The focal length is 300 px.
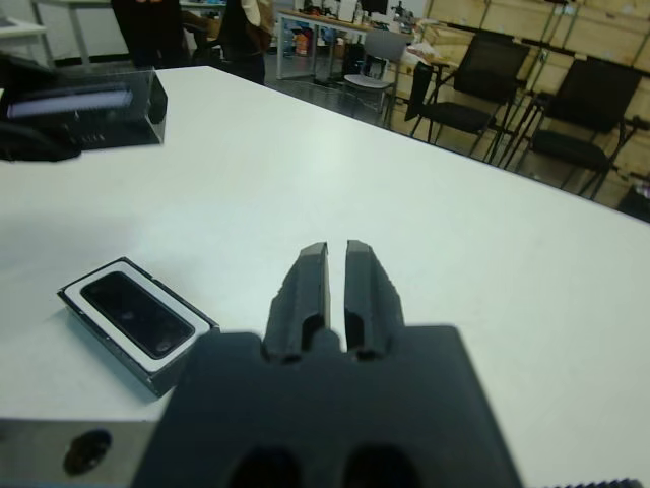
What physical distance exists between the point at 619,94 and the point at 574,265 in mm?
2264

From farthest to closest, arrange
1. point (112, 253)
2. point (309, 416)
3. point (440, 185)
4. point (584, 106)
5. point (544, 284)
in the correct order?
1. point (584, 106)
2. point (440, 185)
3. point (544, 284)
4. point (112, 253)
5. point (309, 416)

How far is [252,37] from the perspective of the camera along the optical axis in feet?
6.035

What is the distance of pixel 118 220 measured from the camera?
0.299 m

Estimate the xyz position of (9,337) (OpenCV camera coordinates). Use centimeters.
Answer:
(-21.8, 5.1, 19.4)

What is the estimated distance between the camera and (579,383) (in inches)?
9.00

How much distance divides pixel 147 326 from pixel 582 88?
262.0cm

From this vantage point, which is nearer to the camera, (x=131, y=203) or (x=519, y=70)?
(x=131, y=203)

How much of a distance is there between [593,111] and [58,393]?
2.673 metres

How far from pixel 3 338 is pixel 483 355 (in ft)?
1.123

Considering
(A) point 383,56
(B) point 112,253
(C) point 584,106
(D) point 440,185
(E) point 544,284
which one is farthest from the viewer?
(A) point 383,56

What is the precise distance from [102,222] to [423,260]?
0.324 m

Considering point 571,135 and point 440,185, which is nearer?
point 440,185

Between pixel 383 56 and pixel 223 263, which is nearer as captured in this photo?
pixel 223 263

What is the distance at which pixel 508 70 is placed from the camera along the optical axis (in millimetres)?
2082

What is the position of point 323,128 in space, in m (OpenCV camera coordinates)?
(-0.023, -0.254, 0.578)

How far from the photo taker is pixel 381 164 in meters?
0.489

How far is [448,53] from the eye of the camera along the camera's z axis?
8.071ft

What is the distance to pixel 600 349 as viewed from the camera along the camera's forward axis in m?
0.258

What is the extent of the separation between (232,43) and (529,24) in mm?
2034

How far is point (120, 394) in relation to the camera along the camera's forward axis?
0.179 m

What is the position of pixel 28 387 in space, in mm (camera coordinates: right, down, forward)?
(-183, 76, 173)

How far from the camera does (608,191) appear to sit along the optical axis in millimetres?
2094
